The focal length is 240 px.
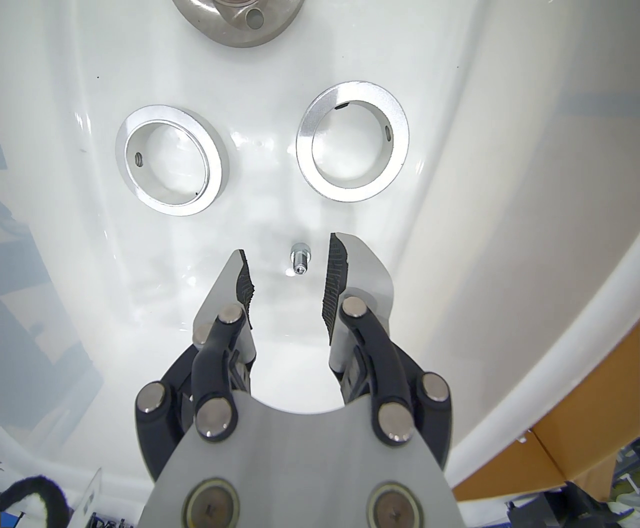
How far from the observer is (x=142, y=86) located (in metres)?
0.106

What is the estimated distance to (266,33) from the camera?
0.303ft

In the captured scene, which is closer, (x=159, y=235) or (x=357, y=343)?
(x=357, y=343)

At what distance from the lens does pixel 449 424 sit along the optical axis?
0.061 meters

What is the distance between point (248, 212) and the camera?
0.447 feet

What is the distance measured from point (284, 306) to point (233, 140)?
109mm

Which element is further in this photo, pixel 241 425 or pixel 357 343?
pixel 357 343

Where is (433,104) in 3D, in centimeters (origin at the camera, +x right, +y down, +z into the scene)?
(5.9, -7.1, 10.8)

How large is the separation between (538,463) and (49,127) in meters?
0.517

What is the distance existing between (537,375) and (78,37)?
0.705 ft

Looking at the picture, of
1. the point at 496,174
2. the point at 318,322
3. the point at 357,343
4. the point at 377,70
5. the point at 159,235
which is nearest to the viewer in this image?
the point at 357,343

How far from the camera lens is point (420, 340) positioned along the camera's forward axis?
0.188 metres

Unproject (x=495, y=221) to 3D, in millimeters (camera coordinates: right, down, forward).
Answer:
(110, -20, 137)

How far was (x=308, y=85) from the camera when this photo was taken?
0.348 ft

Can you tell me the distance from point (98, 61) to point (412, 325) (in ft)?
0.778

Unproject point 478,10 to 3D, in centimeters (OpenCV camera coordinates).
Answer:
(7.2, -10.4, 9.0)

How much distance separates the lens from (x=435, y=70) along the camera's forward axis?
4.00 inches

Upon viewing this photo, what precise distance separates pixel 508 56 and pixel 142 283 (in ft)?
0.788

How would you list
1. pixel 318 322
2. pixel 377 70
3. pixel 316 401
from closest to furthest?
pixel 377 70 → pixel 318 322 → pixel 316 401

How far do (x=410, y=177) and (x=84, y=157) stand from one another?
17.2cm

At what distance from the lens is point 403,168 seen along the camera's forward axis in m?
0.123

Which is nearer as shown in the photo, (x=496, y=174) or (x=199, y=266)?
(x=496, y=174)

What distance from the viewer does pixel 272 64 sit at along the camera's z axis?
102 millimetres
